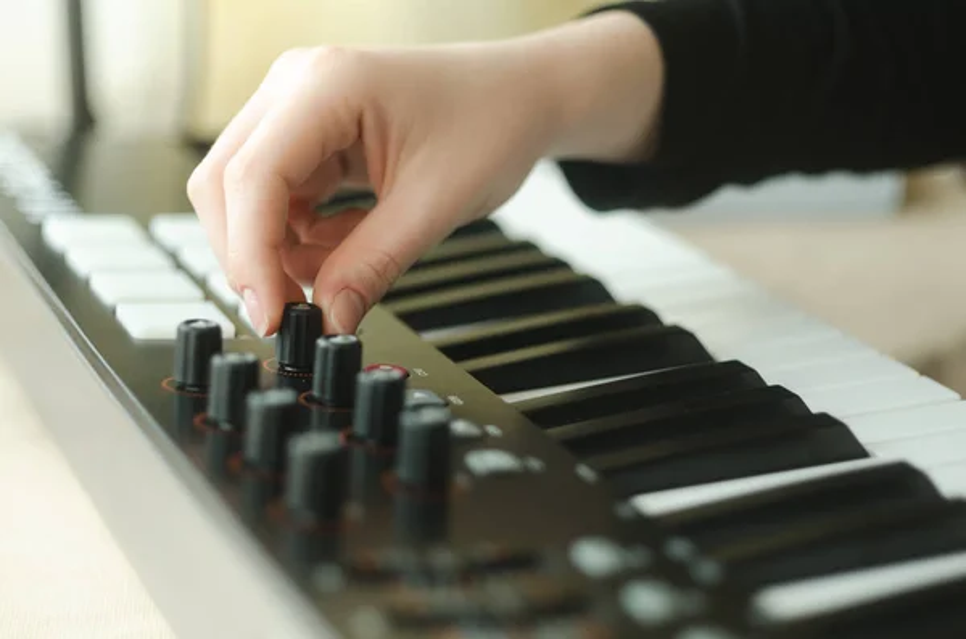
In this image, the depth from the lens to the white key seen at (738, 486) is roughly 58.3 centimeters.
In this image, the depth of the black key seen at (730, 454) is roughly 60.1 centimeters.
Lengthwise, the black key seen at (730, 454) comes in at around 8.4 centimeters.
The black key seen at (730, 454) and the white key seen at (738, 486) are 2.0 centimeters apart.
